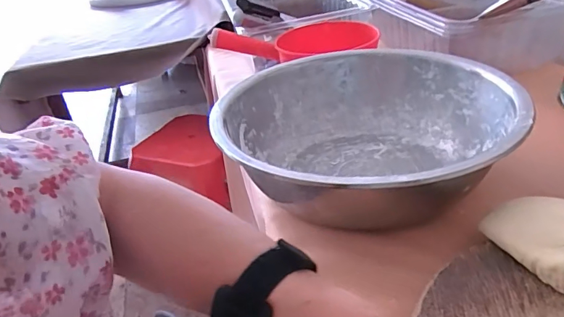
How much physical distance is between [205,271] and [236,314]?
3.1 centimetres

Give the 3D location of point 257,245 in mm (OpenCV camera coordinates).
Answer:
(-15, 52, 260)

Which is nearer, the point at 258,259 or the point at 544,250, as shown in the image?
the point at 258,259

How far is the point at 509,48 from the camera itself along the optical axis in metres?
0.789

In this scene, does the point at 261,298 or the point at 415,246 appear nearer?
the point at 261,298

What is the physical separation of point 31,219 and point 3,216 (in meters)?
0.013

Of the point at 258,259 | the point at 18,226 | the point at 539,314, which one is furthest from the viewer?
the point at 539,314

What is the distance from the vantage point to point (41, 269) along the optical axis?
22.7cm

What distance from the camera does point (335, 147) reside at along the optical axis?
2.031 ft

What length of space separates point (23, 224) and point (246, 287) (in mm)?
120

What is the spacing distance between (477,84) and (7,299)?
20.60 inches

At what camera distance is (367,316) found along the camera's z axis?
23.5 centimetres

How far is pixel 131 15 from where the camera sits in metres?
1.765

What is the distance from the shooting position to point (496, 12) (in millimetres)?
641

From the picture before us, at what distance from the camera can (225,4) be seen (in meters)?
1.078

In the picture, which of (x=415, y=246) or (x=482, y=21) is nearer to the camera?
(x=415, y=246)

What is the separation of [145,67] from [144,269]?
1034 millimetres

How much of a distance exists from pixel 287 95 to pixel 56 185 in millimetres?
432

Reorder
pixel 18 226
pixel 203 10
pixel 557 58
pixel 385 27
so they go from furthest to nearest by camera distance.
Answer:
pixel 203 10 > pixel 385 27 > pixel 557 58 > pixel 18 226

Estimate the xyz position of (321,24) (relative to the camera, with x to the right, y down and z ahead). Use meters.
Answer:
(0.074, -0.253, 0.813)

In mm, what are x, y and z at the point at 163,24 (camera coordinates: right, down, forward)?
(-394, -448, 1442)

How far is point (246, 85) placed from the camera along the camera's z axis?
1.897 feet

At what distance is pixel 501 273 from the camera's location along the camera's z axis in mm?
340
